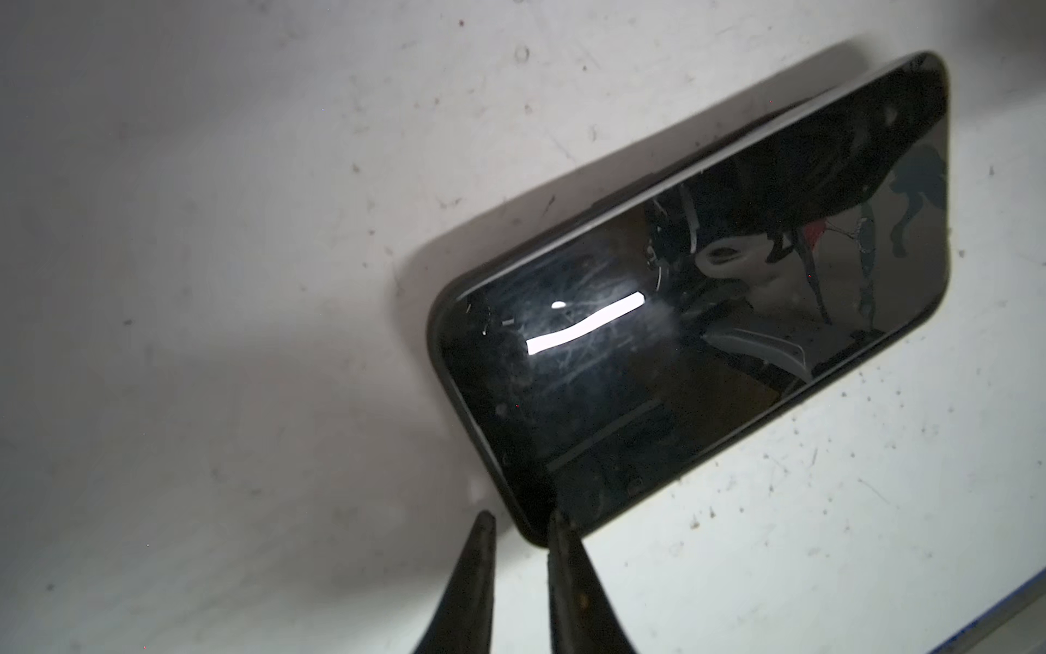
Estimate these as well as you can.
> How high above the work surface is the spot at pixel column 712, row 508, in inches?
0.0 in.
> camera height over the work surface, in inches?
3.7 in.
